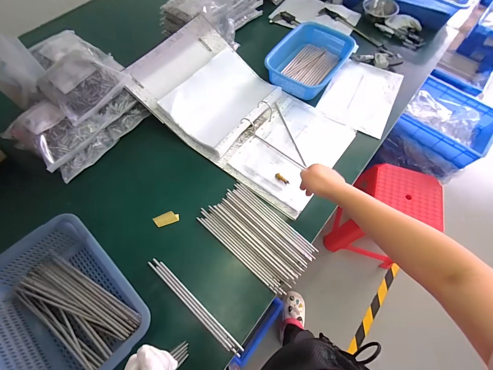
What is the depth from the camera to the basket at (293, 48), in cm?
79.0
